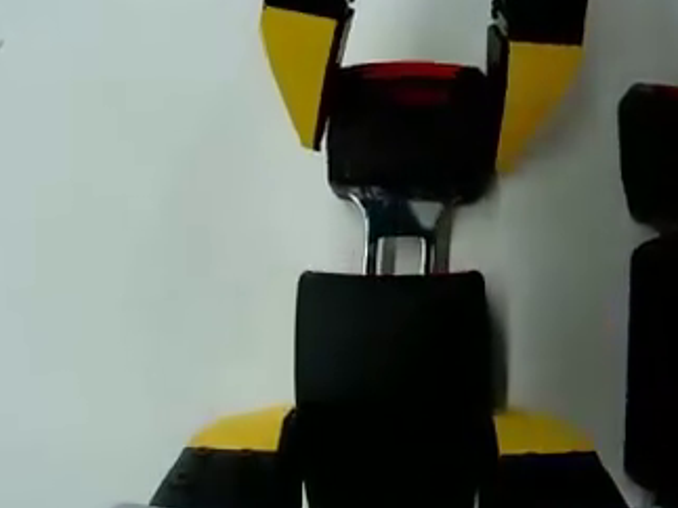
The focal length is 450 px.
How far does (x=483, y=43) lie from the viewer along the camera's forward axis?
0.154m

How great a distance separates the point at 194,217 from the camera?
167 millimetres

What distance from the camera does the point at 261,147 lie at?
0.166 m

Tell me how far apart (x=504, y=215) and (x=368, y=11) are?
0.350 ft

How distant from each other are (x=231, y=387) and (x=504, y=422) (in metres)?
0.092

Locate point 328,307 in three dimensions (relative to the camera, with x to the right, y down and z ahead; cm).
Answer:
(-0.3, 1.4, 11.6)

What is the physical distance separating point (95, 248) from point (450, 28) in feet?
0.587

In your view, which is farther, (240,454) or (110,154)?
(110,154)

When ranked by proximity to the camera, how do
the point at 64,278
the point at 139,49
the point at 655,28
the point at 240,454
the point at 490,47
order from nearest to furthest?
the point at 240,454, the point at 490,47, the point at 655,28, the point at 64,278, the point at 139,49

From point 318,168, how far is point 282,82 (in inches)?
1.77

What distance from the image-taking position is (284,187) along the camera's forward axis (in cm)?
16.0

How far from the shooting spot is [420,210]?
0.134 meters

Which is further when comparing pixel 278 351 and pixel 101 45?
pixel 101 45

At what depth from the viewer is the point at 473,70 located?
0.124 metres

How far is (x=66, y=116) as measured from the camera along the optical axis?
0.676 ft

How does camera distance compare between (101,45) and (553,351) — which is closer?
(553,351)

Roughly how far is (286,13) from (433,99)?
5.1 centimetres

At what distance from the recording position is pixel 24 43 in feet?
0.819

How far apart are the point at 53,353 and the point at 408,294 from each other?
0.542 ft

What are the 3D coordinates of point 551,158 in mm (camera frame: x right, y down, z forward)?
(72, -32, 137)

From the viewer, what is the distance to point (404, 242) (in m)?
0.143

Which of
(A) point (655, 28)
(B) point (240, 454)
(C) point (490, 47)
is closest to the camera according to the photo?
(B) point (240, 454)

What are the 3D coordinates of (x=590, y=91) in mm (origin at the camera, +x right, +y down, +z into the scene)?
(94, -59, 138)
